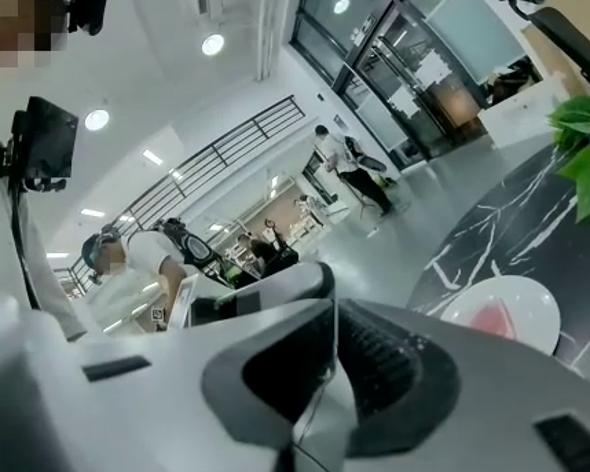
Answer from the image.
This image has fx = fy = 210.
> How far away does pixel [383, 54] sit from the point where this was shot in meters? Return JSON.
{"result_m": 2.54}
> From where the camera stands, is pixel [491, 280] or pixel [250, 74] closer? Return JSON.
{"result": "pixel [491, 280]"}
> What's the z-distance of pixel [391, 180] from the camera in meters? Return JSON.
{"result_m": 4.23}
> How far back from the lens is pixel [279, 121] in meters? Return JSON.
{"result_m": 4.96}
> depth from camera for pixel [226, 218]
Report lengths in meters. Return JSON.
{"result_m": 5.27}
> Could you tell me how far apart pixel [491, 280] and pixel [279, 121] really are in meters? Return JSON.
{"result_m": 5.68}
